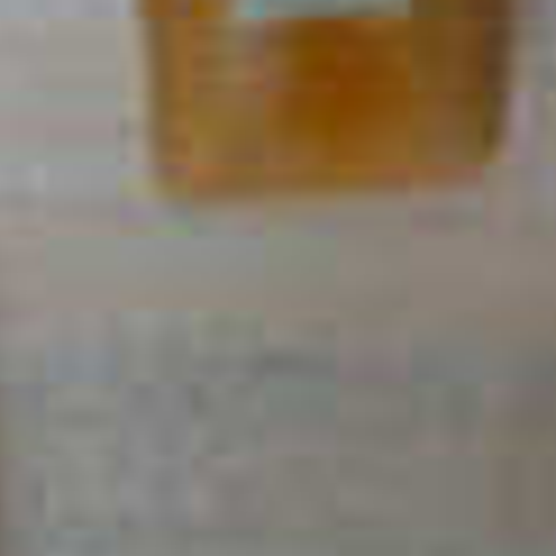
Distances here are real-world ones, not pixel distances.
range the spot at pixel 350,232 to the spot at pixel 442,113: 1.6 inches
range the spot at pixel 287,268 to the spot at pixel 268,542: 1.6 inches
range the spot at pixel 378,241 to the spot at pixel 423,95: 1.7 inches
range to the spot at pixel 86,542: 7.4 inches
